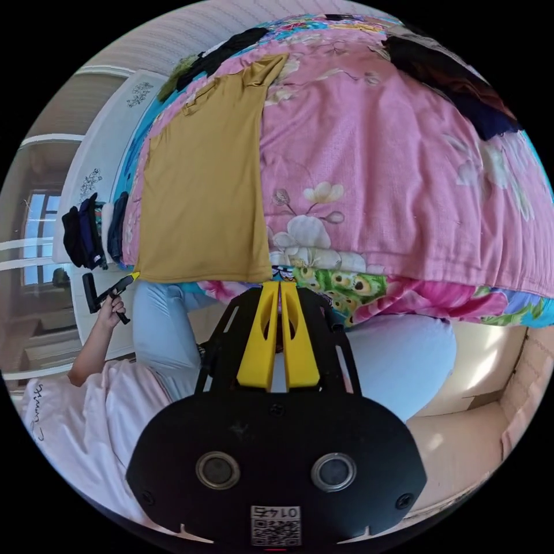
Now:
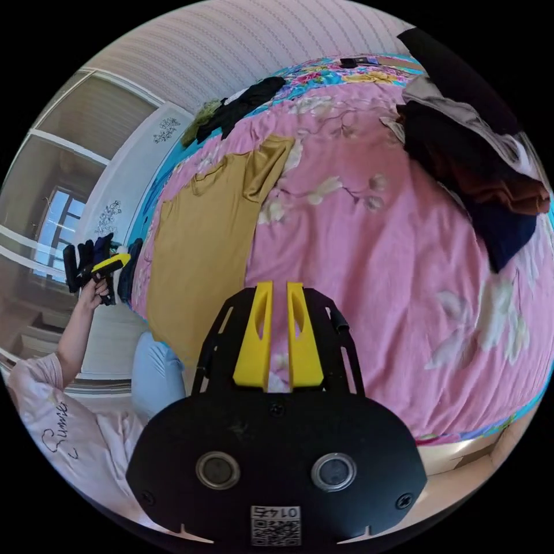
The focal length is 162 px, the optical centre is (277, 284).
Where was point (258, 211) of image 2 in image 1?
[264, 98]
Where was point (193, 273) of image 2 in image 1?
[194, 172]
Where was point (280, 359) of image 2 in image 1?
[313, 195]
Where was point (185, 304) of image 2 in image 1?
[186, 206]
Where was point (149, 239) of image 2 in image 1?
[136, 184]
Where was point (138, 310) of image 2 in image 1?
[131, 259]
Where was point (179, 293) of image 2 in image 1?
[178, 200]
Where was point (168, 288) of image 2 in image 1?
[164, 206]
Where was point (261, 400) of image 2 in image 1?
on the gripper
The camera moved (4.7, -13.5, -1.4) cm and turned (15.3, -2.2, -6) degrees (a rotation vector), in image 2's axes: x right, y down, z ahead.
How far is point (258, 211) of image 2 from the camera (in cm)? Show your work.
In image 1: (264, 98)
Lens distortion: too large to triangulate
Depth by eye ≈ 24.8 cm
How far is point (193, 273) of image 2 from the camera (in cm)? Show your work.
In image 1: (194, 172)
Lens distortion: too large to triangulate
Depth by eye ≈ 31.8 cm
